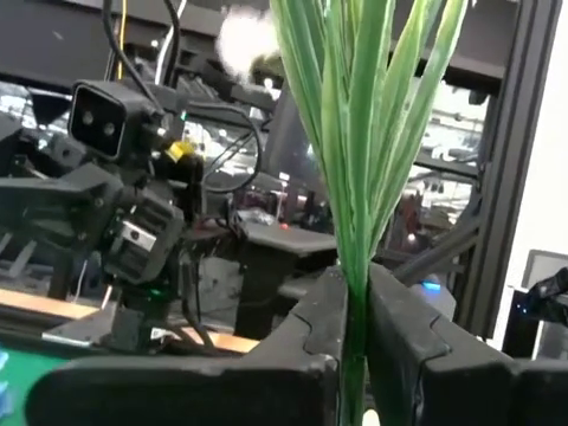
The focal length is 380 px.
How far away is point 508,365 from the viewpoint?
0.034 metres

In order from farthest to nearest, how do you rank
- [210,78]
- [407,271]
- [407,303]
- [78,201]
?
[210,78]
[407,271]
[78,201]
[407,303]

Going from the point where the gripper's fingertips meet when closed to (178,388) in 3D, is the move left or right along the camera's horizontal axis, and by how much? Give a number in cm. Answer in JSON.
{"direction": "left", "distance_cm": 3.1}

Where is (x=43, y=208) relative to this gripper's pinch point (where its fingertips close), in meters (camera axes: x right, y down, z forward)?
(-0.165, -0.022, 0.136)

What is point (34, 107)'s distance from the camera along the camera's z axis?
3.057m

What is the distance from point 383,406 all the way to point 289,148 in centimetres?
79.9

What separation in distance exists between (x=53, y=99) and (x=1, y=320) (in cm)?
310.5

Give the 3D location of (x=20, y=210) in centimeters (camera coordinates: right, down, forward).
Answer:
(-15.2, -0.2, 23.6)

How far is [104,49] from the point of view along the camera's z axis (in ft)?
9.508

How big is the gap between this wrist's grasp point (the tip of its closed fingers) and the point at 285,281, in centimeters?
61.4

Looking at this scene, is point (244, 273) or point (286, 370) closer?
point (286, 370)

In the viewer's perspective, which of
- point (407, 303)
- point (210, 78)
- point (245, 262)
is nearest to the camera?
point (407, 303)

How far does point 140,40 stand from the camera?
290.9 centimetres

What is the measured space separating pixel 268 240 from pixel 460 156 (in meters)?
2.856

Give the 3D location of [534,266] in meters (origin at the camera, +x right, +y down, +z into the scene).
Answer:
(1.404, 0.303, 2.010)

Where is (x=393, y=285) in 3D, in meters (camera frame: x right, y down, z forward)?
(0.025, 0.017, 0.086)

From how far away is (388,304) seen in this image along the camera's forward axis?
7.7 cm

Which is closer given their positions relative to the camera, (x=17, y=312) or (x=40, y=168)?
(x=40, y=168)

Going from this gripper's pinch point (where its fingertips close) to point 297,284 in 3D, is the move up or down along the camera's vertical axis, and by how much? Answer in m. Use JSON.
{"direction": "down", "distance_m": 0.113}

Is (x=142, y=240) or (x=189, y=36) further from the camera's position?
(x=189, y=36)

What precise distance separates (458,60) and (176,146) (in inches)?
111.20

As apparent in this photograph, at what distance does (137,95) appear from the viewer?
30.8cm

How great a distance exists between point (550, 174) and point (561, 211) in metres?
0.265

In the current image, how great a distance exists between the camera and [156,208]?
292 mm

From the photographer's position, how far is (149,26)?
291.1 cm

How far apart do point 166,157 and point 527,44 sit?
396 millimetres

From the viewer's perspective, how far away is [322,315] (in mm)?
73
